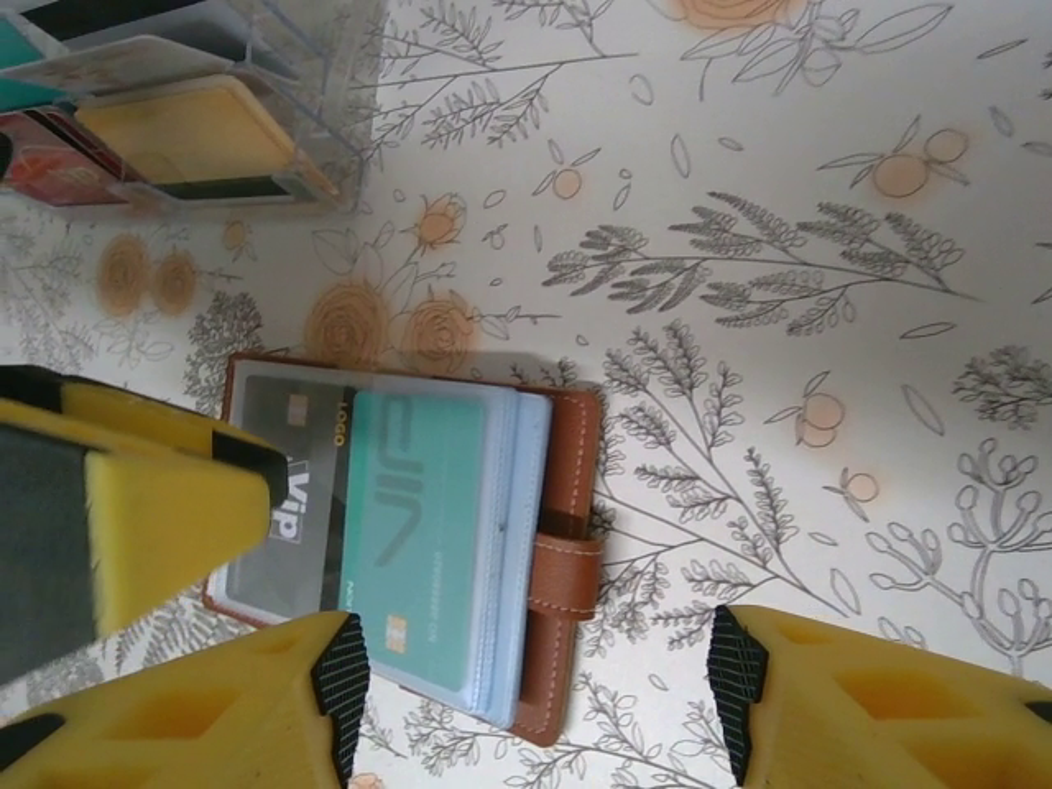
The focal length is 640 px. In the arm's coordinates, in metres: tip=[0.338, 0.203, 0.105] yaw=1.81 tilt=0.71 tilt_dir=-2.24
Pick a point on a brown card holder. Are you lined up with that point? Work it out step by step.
Brown card holder: pixel (571, 495)
Spot straight below the gripper: (693, 554)
Offset right in the image ≈ -0.031 m
Offset up in the image ≈ 0.016 m
Image right, in the arm's axes = (cos(yaw), sin(yaw)) = (cos(1.81), sin(1.81)) = (-0.237, 0.972)
Image up, in the arm's axes = (-sin(yaw), cos(yaw)) = (-0.972, -0.237)
Move = offset right × image right + offset up × image up = -0.031 × (-0.237, 0.972) + 0.016 × (-0.972, -0.237) = (-0.008, -0.034) m
New position = tip + move = (0.338, 0.203) + (-0.008, -0.034) = (0.330, 0.169) m
Distance to move = √((-0.008)² + (-0.034)²) = 0.035 m
Lined up (within 0.02 m)? 0.035 ≥ 0.02, so no
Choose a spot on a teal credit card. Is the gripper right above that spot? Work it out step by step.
Teal credit card: pixel (413, 512)
Spot straight below the gripper: (693, 554)
Offset right in the image ≈ -0.086 m
Offset up in the image ≈ 0.011 m
Image right, in the arm's axes = (cos(yaw), sin(yaw)) = (cos(1.81), sin(1.81)) = (-0.237, 0.972)
Image up, in the arm's axes = (-sin(yaw), cos(yaw)) = (-0.972, -0.237)
Move = offset right × image right + offset up × image up = -0.086 × (-0.237, 0.972) + 0.011 × (-0.972, -0.237) = (0.010, -0.086) m
New position = tip + move = (0.338, 0.203) + (0.010, -0.086) = (0.348, 0.117) m
Distance to move = √(0.010² + (-0.086)²) = 0.087 m
Lined up (within 0.02 m)? 0.087 ≥ 0.02, so no
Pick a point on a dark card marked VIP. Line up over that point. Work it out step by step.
Dark card marked VIP: pixel (313, 535)
Spot straight below the gripper: (693, 554)
Offset right in the image ≈ -0.130 m
Offset up in the image ≈ 0.001 m
Image right, in the arm's axes = (cos(yaw), sin(yaw)) = (cos(1.81), sin(1.81)) = (-0.237, 0.972)
Image up, in the arm's axes = (-sin(yaw), cos(yaw)) = (-0.972, -0.237)
Move = offset right × image right + offset up × image up = -0.130 × (-0.237, 0.972) + 0.001 × (-0.972, -0.237) = (0.030, -0.127) m
New position = tip + move = (0.338, 0.203) + (0.030, -0.127) = (0.368, 0.076) m
Distance to move = √(0.030² + (-0.127)²) = 0.130 m
Lined up to begin with (within 0.02 m)? 0.130 ≥ 0.02, so no
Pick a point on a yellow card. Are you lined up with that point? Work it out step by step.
Yellow card: pixel (189, 130)
Spot straight below the gripper: (693, 554)
Offset right in the image ≈ -0.149 m
Offset up in the image ≈ 0.137 m
Image right, in the arm's axes = (cos(yaw), sin(yaw)) = (cos(1.81), sin(1.81)) = (-0.237, 0.972)
Image up, in the arm's axes = (-sin(yaw), cos(yaw)) = (-0.972, -0.237)
Move = offset right × image right + offset up × image up = -0.149 × (-0.237, 0.972) + 0.137 × (-0.972, -0.237) = (-0.098, -0.177) m
New position = tip + move = (0.338, 0.203) + (-0.098, -0.177) = (0.240, 0.026) m
Distance to move = √((-0.098)² + (-0.177)²) = 0.202 m
Lined up (within 0.02 m)? 0.202 ≥ 0.02, so no
